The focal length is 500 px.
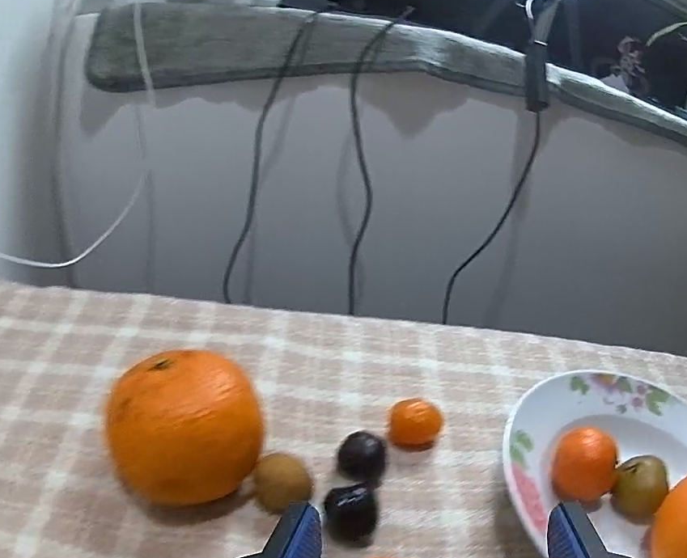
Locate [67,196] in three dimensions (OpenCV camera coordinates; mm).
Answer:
(-297, -101, 474)

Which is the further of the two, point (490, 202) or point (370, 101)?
point (490, 202)

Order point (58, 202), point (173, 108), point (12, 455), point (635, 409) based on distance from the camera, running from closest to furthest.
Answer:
point (12, 455)
point (635, 409)
point (173, 108)
point (58, 202)

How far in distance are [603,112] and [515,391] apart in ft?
1.029

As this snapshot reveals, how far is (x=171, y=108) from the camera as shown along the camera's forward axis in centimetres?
43.9

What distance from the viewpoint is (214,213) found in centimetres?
49.4

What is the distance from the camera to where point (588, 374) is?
0.265 m

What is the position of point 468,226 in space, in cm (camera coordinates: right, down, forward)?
(12.7, -5.7, 50.4)

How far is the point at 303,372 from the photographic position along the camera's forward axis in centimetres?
28.5

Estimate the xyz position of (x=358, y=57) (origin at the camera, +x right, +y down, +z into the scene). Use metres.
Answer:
(0.005, -0.198, 0.413)

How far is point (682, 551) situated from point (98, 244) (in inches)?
22.25

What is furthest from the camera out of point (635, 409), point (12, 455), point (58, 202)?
point (58, 202)

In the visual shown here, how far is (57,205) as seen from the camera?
477mm

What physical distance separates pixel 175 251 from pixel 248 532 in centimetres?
37.6

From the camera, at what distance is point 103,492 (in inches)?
7.70

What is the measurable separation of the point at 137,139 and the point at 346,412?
0.354 m

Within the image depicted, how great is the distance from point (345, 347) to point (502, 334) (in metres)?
0.125

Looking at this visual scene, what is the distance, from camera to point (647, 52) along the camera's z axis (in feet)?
3.229

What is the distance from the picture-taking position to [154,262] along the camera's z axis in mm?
518

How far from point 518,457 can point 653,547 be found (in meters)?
0.080

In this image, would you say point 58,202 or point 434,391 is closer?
point 434,391

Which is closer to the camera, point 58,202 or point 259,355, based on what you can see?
point 259,355

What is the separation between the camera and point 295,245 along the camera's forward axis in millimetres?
515
